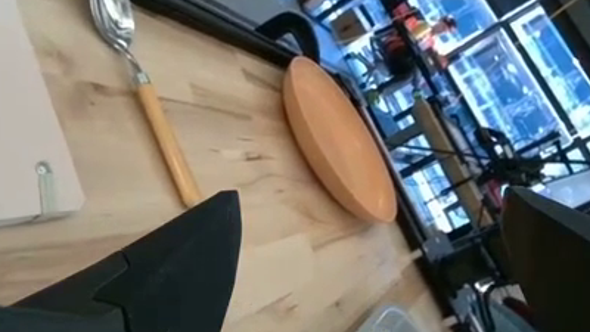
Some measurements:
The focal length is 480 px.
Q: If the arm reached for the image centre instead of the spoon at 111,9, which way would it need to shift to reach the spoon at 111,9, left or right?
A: left
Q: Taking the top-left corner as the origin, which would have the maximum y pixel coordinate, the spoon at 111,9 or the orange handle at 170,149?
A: the orange handle
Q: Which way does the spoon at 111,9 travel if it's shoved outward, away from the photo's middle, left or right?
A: left
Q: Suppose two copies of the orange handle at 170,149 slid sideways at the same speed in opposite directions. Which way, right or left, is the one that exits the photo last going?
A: right
